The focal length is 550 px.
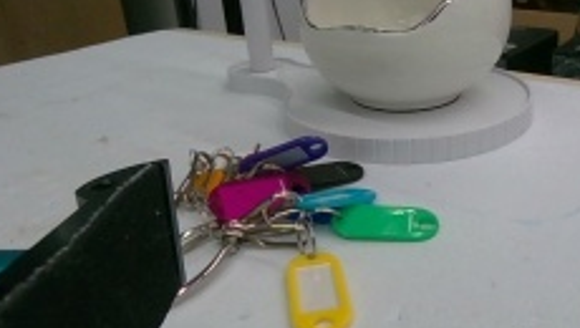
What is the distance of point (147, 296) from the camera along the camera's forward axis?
0.086m

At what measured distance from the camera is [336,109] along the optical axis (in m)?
0.360

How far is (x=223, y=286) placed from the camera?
0.736 ft

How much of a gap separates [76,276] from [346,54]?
257 millimetres

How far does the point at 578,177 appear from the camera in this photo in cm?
25.9

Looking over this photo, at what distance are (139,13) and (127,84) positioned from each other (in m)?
2.448

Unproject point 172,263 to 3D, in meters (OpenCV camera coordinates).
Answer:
(-0.019, 0.016, 0.094)

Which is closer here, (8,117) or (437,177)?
(437,177)

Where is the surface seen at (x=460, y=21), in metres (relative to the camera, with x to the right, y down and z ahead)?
(0.093, -0.078, 0.287)

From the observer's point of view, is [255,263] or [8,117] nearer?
[255,263]

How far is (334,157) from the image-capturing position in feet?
1.046

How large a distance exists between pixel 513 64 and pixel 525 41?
0.157 metres

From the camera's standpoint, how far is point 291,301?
8.17 inches

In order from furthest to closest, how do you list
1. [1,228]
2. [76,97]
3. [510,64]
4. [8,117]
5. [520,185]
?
[510,64], [76,97], [8,117], [1,228], [520,185]

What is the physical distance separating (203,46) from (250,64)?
20.7 cm

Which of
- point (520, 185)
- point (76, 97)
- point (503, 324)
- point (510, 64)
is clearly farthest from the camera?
point (510, 64)

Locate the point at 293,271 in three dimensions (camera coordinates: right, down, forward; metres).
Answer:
(0.002, 0.043, 0.224)

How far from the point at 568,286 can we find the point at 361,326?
7.8 centimetres

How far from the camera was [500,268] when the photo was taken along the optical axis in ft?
0.672

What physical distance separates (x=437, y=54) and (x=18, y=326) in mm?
270

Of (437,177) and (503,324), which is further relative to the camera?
(437,177)

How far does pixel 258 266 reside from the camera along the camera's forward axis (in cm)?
23.3

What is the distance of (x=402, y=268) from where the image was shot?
0.707 ft
